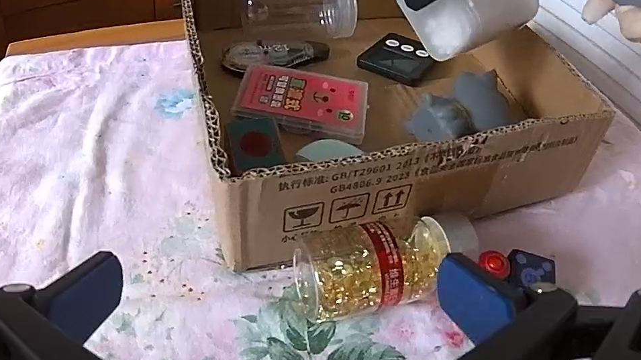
[request] If the cardboard box at pixel (x=537, y=159) stays put, which way does the pink case at pixel (x=306, y=102) go to reach it, right or left? Return JSON.
[reply] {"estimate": "right"}
[request] In terms of the image's left and right, which way does the red label at pixel (x=384, y=244) go to reach the cardboard box at pixel (x=537, y=159)? Return JSON.
[reply] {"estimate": "right"}
[request] From the pink case at pixel (x=306, y=102), which vertical direction in the image leads to the red label at pixel (x=384, y=244)? Say up or down. Return JSON.
[reply] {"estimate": "down"}
